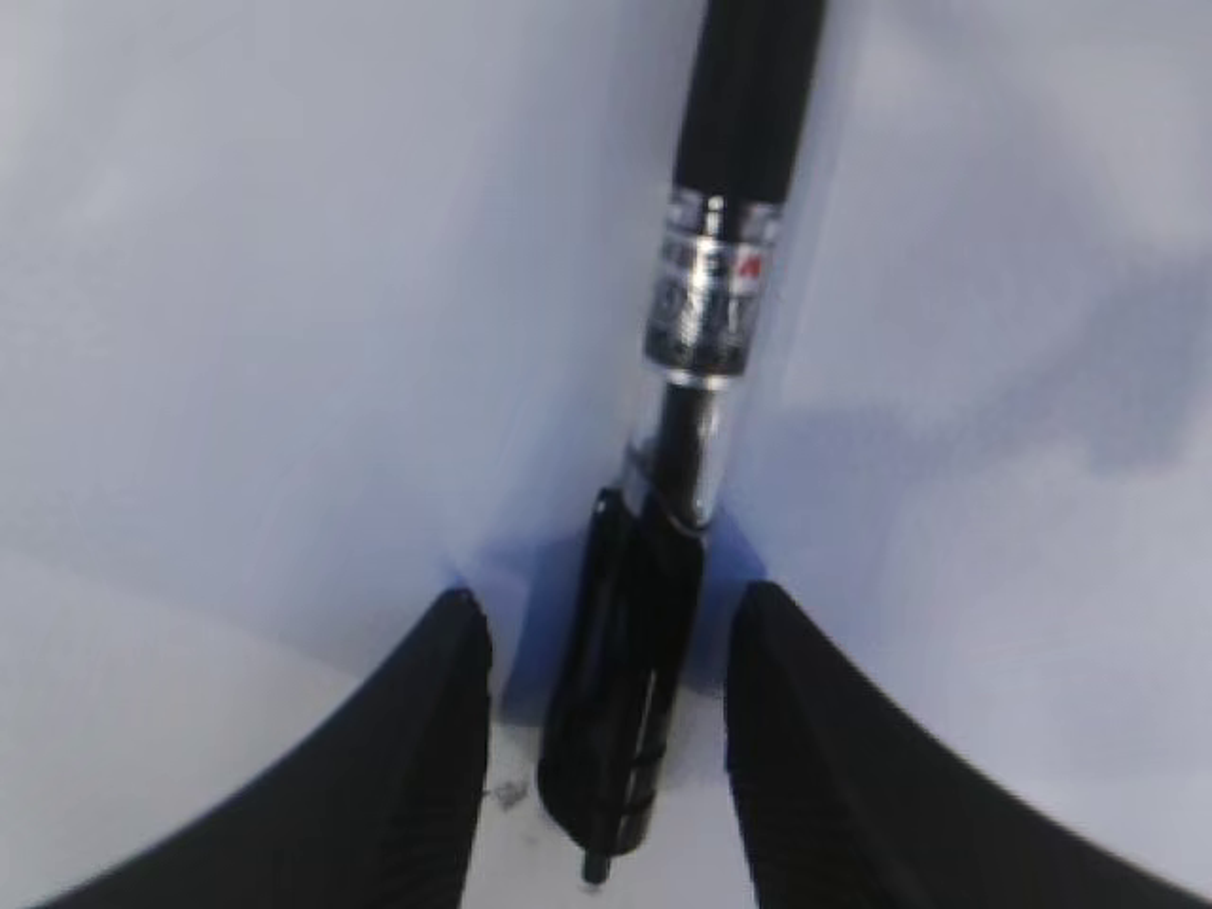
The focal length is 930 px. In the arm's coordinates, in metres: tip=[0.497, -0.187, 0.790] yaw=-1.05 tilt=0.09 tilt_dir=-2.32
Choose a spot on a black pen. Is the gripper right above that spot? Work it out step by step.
Black pen: at (730, 228)
Going straight down, the gripper lands at: (600, 612)
Error right in the image: about 0.012 m
Error up in the image: about 0.053 m
Image right, in the arm's axes = (cos(yaw), sin(yaw)) = (cos(-1.05), sin(-1.05)) = (0.498, -0.867)
Image up, in the arm's axes = (-sin(yaw), cos(yaw)) = (0.867, 0.498)
Move = error right * image right + error up * image up = 0.012 * (0.498, -0.867) + 0.053 * (0.867, 0.498) = (0.052, 0.016) m
Goal = tip + move = (0.497, -0.187) + (0.052, 0.016) = (0.549, -0.171) m
Distance to move = sqrt(0.052^2 + 0.016^2) = 0.054 m
Lined up (within 0.02 m)? 0.054 >= 0.02, so no
